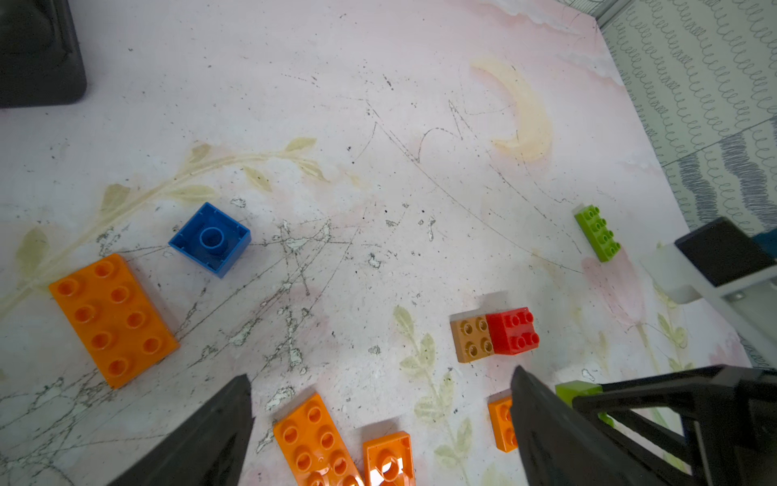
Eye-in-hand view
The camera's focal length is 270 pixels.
<question>Cropping slivers off the image's upper edge, which object is lost sooner, the large orange brick at <111, 320> or the blue square at <211, 240>?</question>
<answer>The blue square</answer>
<question>Treating the picture as a map oriented with south at the top, which is further south: the large orange brick at <111, 320> or the blue square at <211, 240>?</question>
<answer>The blue square</answer>
